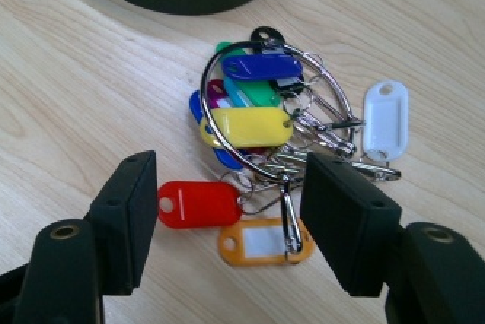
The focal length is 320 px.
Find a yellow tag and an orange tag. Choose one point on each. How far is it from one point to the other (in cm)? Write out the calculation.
Yellow tag: pixel (249, 126), depth ~ 15.8 cm
Orange tag: pixel (265, 243), depth ~ 15.7 cm
Gap across the image ~ 5.8 cm
Depth gap = 15.8 - 15.7 = 0.1 cm
Straight-line distance = sqrt(gap across the image**2 + depth gap**2) = sqrt(5.8**2 + 0.1**2) = 5.8 cm
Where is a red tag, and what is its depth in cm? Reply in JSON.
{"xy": [200, 203], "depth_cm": 14.7}
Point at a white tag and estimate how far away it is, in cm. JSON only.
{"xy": [385, 117], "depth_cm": 17.4}
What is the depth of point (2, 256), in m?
0.147
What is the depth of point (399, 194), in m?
0.174
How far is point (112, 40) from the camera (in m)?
0.179
